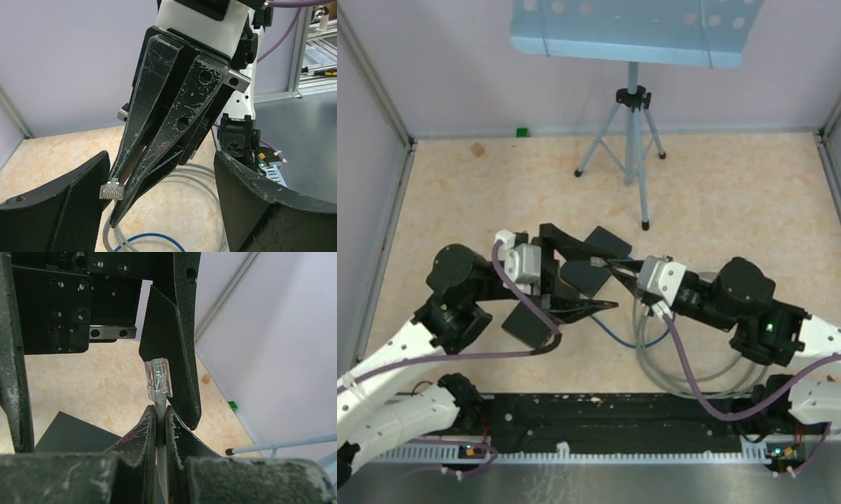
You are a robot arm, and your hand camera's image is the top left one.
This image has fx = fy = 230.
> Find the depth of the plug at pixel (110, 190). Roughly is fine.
129 mm
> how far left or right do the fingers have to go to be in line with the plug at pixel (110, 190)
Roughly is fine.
Left 29 mm
